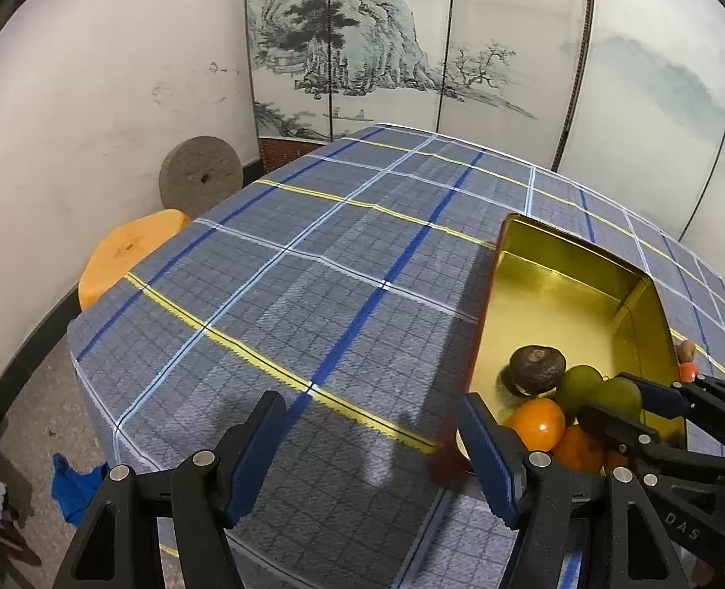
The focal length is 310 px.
<question>Which is the closer of the two, the surface at (331,95) or the surface at (481,499)? Return JSON.</question>
<answer>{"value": "surface at (481,499)"}</answer>
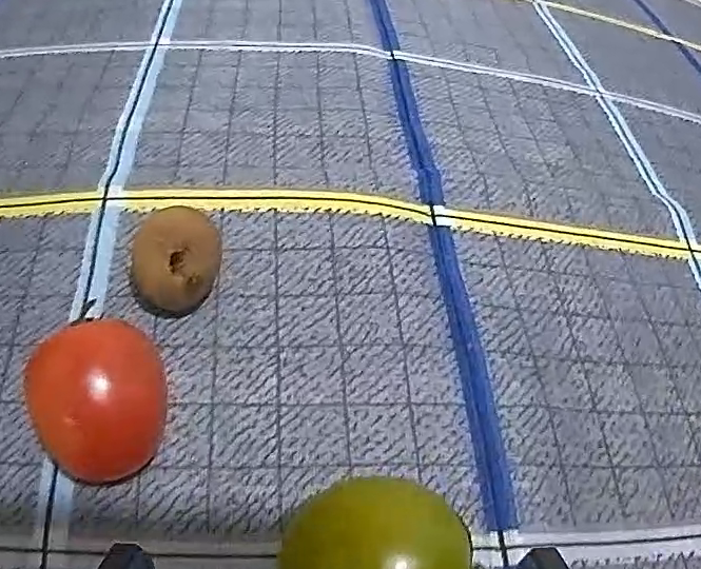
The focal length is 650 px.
<question>Which is the closer of the two, the surface at (333,145) or the surface at (276,354)? Return JSON.</question>
<answer>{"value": "surface at (276,354)"}</answer>
